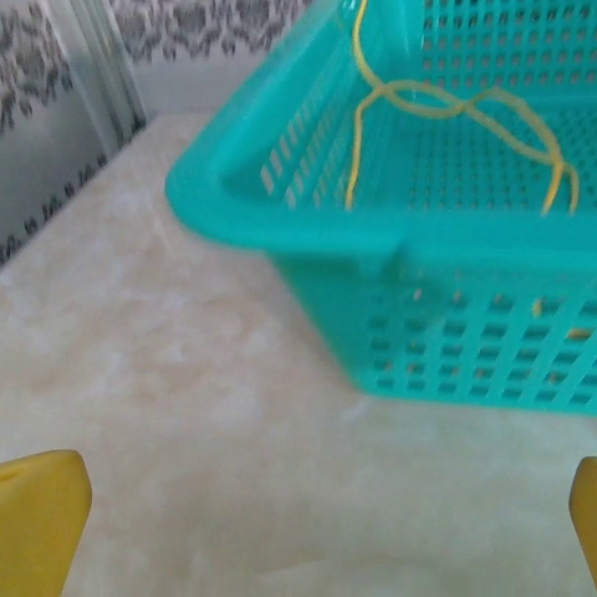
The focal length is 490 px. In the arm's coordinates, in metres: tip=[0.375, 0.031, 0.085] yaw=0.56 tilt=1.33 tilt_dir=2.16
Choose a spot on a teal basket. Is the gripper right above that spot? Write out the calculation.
Teal basket: at (447, 292)
Where the gripper would land: below the picture
Offset right in the picture ~ 0.028 m
Offset up in the picture ~ 0.041 m
Picture right, in the arm's axes = (cos(yaw), sin(yaw)) = (cos(0.56), sin(0.56)) = (0.847, 0.531)
Picture up, in the arm's axes = (-sin(yaw), cos(yaw)) = (-0.531, 0.847)
Move = offset right * picture right + offset up * picture up = 0.028 * (0.847, 0.531) + 0.041 * (-0.531, 0.847) = (0.002, 0.050) m
New position = tip + move = (0.375, 0.031) + (0.002, 0.050) = (0.377, 0.081) m
Distance to move = sqrt(0.002**2 + 0.050**2) = 0.050 m
Lined up (within 0.02 m)? 0.050 >= 0.02, so no
